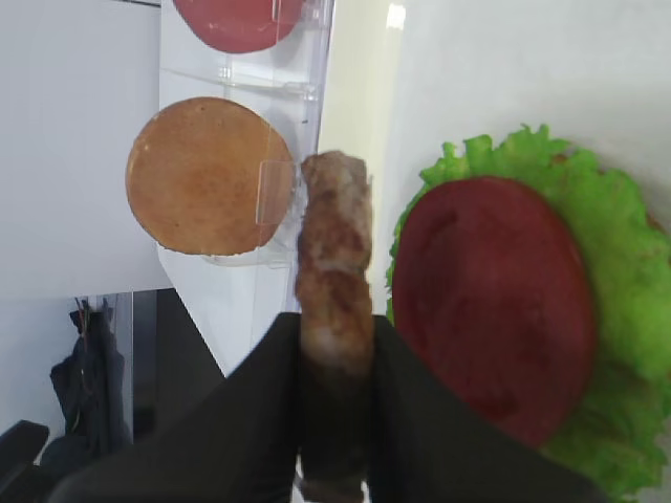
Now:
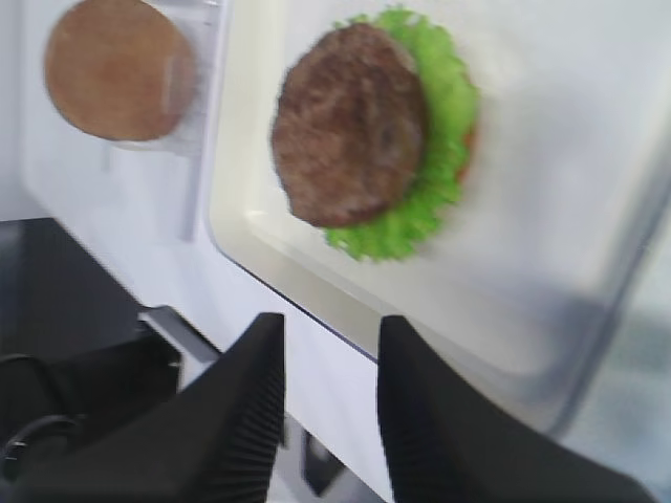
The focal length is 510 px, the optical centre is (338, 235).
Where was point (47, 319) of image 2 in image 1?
[169, 390]
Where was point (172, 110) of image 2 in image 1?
[264, 219]
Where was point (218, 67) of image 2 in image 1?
hidden
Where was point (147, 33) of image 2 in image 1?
[238, 136]
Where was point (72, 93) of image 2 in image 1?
[155, 209]
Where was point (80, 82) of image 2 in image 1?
[163, 196]
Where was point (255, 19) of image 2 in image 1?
[352, 122]
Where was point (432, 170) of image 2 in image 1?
[607, 408]
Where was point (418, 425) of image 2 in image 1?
on the gripper
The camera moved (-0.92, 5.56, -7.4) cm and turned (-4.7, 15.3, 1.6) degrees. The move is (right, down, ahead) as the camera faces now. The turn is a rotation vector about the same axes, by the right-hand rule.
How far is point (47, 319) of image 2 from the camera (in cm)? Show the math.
In image 1: (169, 390)
Lens distortion: small
Corrected for the turn = (169, 390) rotated by (4.7, -15.3, -1.6) degrees = (10, 370)
Shift in y = 370 - 319 = 51 px
Pixels from centre = 370 - 235 = 135 px
Depth = (focal length * move down - pixels from centre * move ahead) / shift = (510 * 5.56 - 135 * (-7.4)) / 51 = (2835.6 - (-999)) / 51 = 3834.6 / 51 = 75.2 cm
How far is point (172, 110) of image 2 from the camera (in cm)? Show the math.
In image 1: (264, 219)
Lens distortion: small
Corrected for the turn = (264, 219) rotated by (4.7, -15.3, -1.6) degrees = (114, 178)
Shift in y = 178 - 110 = 68 px
Pixels from centre = 178 - 235 = -57 px
Depth = (focal length * move down - pixels from centre * move ahead) / shift = (510 * 5.56 - (-57) * (-7.4)) / 68 = (2835.6 - 421.8) / 68 = 2413.8 / 68 = 35.5 cm
